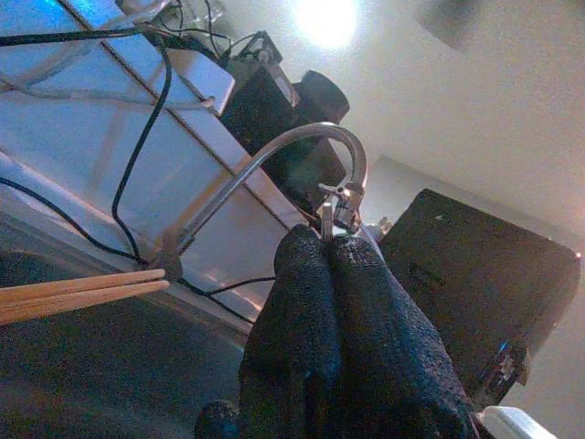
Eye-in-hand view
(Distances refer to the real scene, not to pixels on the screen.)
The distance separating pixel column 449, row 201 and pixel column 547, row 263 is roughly 7.5 inches.
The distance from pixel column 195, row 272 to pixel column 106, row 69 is 13.2 inches.
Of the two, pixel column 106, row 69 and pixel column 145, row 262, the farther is pixel column 145, row 262.
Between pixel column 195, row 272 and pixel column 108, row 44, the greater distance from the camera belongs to pixel column 195, row 272.
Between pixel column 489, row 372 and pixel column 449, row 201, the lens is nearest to pixel column 489, row 372.
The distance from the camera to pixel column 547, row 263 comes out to 23.0 inches.
